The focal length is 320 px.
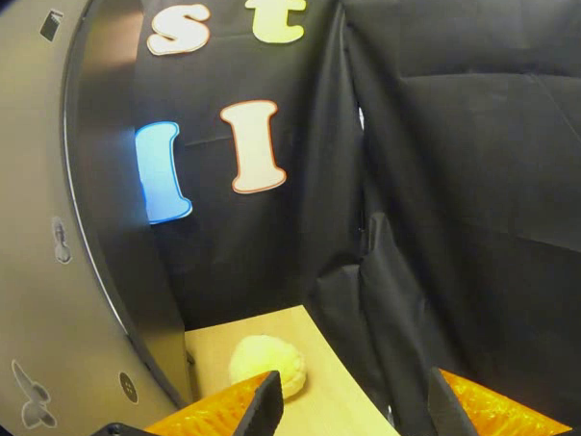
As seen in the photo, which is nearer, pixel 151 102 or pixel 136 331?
pixel 136 331

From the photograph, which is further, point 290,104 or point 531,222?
point 290,104

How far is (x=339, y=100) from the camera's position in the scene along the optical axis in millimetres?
816

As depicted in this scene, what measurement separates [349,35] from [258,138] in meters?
0.45

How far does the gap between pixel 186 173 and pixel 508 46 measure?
0.81 metres

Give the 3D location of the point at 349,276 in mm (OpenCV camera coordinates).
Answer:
(174, 199, 896)

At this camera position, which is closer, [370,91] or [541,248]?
[541,248]

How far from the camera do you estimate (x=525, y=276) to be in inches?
17.19

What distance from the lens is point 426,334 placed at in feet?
2.32

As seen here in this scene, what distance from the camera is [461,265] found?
0.57 m

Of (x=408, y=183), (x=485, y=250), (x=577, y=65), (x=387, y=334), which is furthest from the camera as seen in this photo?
(x=387, y=334)

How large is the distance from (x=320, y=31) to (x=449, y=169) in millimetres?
648

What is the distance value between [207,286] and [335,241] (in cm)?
40.5

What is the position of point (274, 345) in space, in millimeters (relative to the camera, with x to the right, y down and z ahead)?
(-40, 279, 563)

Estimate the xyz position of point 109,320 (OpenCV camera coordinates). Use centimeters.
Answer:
(-20.4, 11.4, 27.7)

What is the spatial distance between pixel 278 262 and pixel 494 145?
689mm

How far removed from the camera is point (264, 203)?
0.88 m

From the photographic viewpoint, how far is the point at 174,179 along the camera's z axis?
75.7cm

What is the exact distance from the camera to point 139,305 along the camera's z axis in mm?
370

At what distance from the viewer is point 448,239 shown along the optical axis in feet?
1.96

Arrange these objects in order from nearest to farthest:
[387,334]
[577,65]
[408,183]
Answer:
[577,65] < [408,183] < [387,334]

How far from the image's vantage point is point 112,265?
1.019 feet

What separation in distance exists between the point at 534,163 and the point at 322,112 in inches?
23.29
